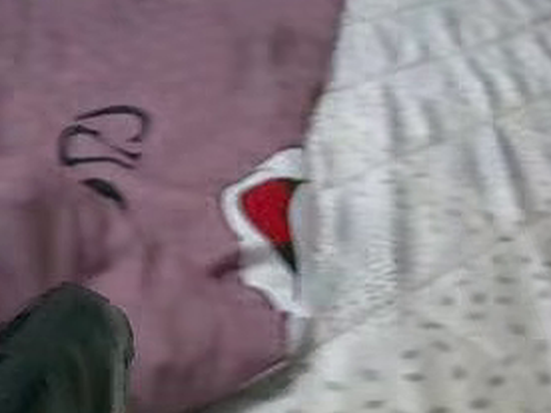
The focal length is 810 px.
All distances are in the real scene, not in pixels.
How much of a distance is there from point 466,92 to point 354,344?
11.80 inches

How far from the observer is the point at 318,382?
1.091 feet

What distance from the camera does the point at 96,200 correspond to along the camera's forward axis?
0.328m

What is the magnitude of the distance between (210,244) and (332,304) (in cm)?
6.6

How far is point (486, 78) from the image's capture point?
0.619 metres

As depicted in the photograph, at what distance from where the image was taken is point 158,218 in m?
0.367

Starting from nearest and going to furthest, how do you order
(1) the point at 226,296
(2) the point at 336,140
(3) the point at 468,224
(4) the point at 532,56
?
(1) the point at 226,296 → (3) the point at 468,224 → (2) the point at 336,140 → (4) the point at 532,56

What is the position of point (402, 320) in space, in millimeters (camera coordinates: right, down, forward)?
(58, 52, 368)

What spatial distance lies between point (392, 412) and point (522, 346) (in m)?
0.075

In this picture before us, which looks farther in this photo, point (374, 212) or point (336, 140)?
point (336, 140)

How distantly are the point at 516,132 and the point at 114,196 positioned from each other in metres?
0.285

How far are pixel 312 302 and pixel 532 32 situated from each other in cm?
43.7

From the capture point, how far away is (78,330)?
0.088 metres

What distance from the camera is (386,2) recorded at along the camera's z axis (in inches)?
30.00

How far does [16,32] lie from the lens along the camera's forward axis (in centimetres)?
59.2

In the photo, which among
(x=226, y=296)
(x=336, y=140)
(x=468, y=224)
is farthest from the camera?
(x=336, y=140)

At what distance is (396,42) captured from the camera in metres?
0.673

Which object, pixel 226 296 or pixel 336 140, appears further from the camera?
pixel 336 140

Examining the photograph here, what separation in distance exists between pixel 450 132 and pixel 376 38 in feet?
0.559

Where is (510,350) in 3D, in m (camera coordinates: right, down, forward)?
(0.104, 0.063, 0.350)

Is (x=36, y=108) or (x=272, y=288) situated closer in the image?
(x=272, y=288)

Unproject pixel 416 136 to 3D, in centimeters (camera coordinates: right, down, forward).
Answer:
(9.1, -4.4, 53.2)

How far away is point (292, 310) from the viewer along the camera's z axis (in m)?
0.341
